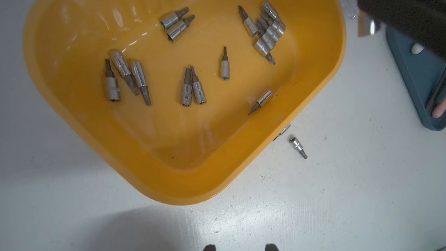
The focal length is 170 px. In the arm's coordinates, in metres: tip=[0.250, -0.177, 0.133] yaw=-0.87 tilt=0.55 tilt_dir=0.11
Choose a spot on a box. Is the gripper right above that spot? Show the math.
Box: pixel (173, 197)
Going straight down, the gripper lands at: (193, 189)
Gap right in the image ≈ -0.026 m
Gap up in the image ≈ 0.013 m (measured parallel to the ground, though from here the point appears below the landing spot)
Image right, in the arm's axes = (cos(yaw), sin(yaw)) = (cos(-0.87), sin(-0.87)) = (0.645, -0.764)
Image up, in the arm's axes = (-sin(yaw), cos(yaw)) = (0.764, 0.645)
Move = gap right × image right + gap up × image up = -0.026 × (0.645, -0.764) + 0.013 × (0.764, 0.645) = (-0.007, 0.028) m
Goal = tip + move = (0.250, -0.177) + (-0.007, 0.028) = (0.243, -0.149) m
Distance to move = √((-0.007)² + 0.028²) = 0.029 m
Lined up (within 0.02 m)? 0.029 ≥ 0.02, so no
